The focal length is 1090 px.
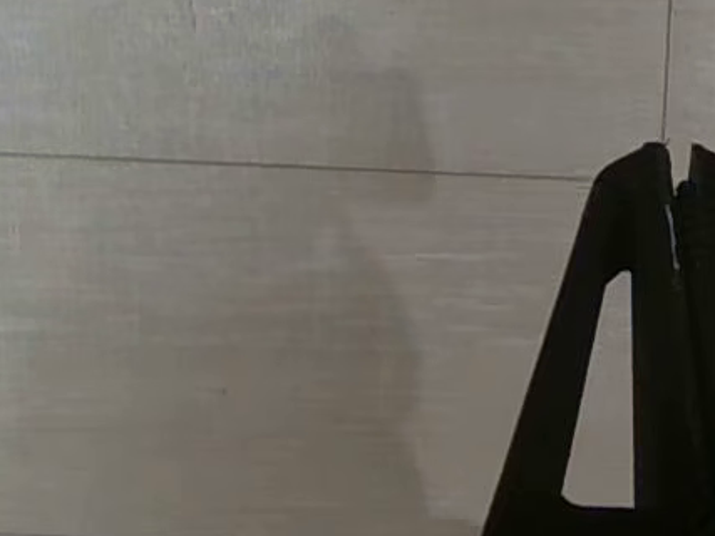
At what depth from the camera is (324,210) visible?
0.530 metres

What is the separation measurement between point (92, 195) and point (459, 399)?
20.1 cm

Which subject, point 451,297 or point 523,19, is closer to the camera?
point 523,19

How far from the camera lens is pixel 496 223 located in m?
0.513

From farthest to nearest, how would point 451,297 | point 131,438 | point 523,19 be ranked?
point 131,438 > point 451,297 > point 523,19

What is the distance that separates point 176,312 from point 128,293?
0.025 meters

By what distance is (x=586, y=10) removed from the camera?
1.573 ft

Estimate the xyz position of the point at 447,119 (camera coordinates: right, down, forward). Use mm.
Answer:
(43, -69, 506)

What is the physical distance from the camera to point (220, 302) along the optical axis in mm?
553

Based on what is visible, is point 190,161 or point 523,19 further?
point 190,161

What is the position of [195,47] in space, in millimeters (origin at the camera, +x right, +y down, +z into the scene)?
(-72, -102, 525)

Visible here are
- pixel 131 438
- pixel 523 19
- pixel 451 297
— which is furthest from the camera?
pixel 131 438

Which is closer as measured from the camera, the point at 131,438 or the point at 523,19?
the point at 523,19

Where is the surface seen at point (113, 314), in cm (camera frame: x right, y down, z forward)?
(-11.5, 2.2, 56.7)

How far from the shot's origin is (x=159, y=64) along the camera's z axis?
0.530m

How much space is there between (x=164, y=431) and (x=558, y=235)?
0.727 ft

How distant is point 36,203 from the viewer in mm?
561

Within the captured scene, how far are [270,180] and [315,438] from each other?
130 millimetres

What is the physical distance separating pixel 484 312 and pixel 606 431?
8.4cm

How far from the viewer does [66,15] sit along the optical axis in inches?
21.03

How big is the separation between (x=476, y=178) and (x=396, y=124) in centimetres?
4.5

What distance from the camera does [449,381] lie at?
0.538 meters

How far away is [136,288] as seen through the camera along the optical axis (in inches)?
22.09
